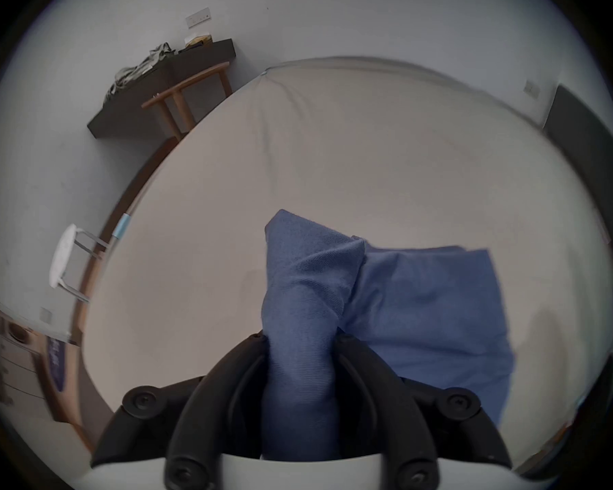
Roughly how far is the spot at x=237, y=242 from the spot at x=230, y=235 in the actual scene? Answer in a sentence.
The spot at x=237, y=242 and the spot at x=230, y=235 are 1.5 cm apart.

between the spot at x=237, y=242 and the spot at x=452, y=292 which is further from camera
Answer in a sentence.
For the spot at x=237, y=242 versus the spot at x=452, y=292, the deeper object is the spot at x=237, y=242.

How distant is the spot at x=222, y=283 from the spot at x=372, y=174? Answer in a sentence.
The real-world distance between the spot at x=372, y=174 and the spot at x=222, y=283 is approximately 22.4 cm.

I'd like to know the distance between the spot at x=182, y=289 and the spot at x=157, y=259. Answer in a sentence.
The spot at x=182, y=289 and the spot at x=157, y=259 sit about 7.1 cm from each other.

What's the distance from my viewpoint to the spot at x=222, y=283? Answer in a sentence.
Seen from the camera, the spot at x=222, y=283 lies at a depth of 18.1 cm.

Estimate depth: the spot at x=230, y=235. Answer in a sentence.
From where the picture was taken, the spot at x=230, y=235 is about 20.9 cm away.

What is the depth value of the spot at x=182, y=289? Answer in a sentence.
From where the picture was taken, the spot at x=182, y=289 is about 18.0 cm away.

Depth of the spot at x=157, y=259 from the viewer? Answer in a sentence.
The estimated depth of the spot at x=157, y=259 from the camera is 20.5 cm.

